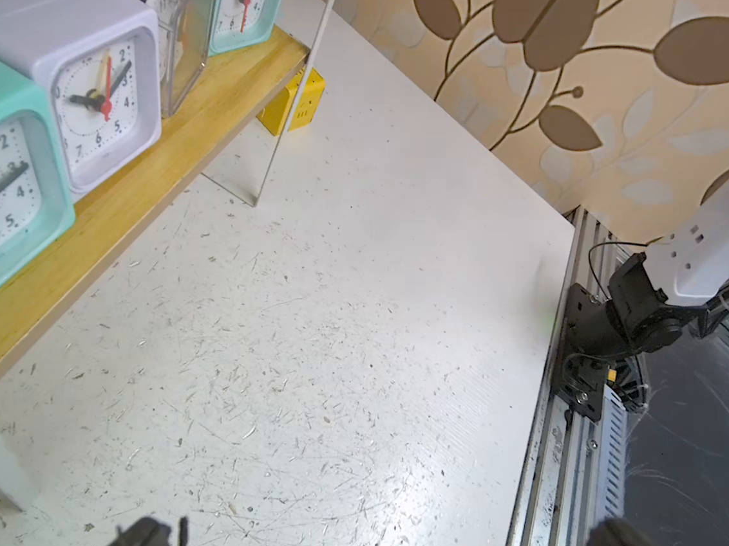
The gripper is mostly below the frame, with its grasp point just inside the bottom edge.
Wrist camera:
**Question:** What's the approach distance from the fingertips to the round white clock at pixel 64,25 (cm)?
**Answer:** 10.3 cm

**Question:** The round white clock at pixel 64,25: left or right of the hand?
**Answer:** Left

